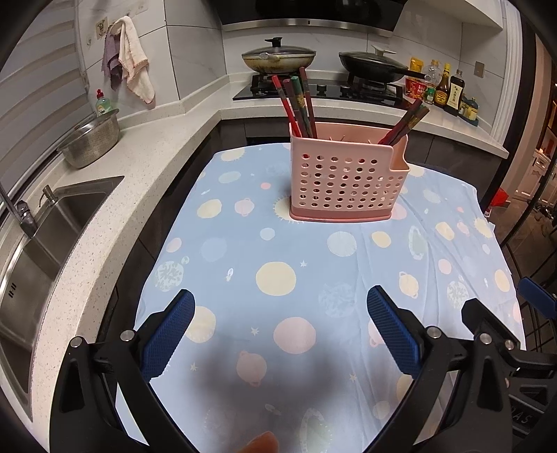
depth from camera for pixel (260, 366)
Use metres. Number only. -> 0.21
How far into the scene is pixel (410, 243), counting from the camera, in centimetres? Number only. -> 31
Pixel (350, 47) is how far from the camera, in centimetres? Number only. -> 81
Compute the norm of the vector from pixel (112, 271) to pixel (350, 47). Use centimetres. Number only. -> 134
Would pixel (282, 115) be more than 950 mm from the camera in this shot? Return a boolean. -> False
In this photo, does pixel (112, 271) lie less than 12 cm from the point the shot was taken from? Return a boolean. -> False
